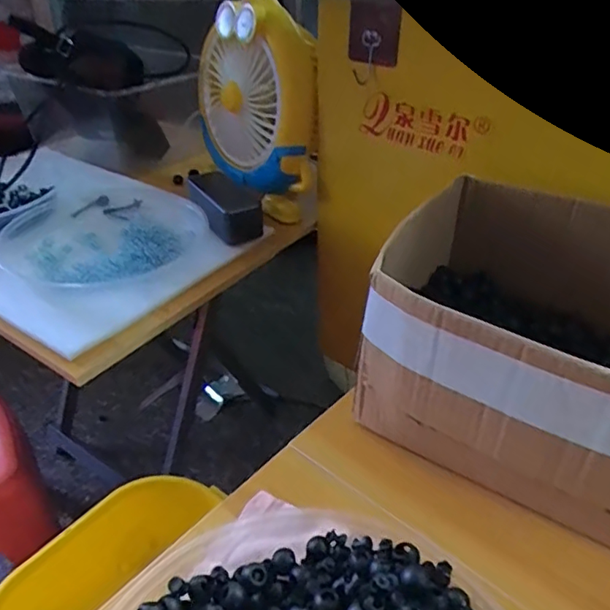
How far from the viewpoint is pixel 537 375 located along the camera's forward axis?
0.307 m

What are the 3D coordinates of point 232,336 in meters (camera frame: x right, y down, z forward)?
(-0.237, 0.103, 1.780)

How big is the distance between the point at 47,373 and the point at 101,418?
18.0 cm

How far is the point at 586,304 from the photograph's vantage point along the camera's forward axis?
0.501 meters

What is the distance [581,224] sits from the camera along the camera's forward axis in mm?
469

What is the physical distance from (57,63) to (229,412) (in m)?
0.720

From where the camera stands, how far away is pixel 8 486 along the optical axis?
0.656m

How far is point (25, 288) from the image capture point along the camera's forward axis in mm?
578

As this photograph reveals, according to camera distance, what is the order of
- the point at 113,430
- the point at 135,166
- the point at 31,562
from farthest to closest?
1. the point at 113,430
2. the point at 135,166
3. the point at 31,562

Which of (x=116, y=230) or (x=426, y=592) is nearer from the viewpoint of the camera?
(x=426, y=592)

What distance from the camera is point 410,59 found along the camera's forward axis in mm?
567

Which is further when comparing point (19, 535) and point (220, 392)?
point (220, 392)

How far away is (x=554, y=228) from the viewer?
48.5cm

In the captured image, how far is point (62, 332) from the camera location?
1.976 ft

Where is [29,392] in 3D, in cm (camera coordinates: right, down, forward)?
(-62.6, 19.9, 124.4)

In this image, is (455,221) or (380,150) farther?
(380,150)

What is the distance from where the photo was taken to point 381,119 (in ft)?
1.991

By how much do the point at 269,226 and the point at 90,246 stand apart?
22.6 cm

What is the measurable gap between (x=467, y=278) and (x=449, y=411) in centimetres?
18.8

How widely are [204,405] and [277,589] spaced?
912mm

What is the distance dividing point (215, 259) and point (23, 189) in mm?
328

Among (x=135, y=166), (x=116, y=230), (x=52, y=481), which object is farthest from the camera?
(x=52, y=481)

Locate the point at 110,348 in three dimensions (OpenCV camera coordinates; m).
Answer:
(-0.190, 0.043, 0.534)
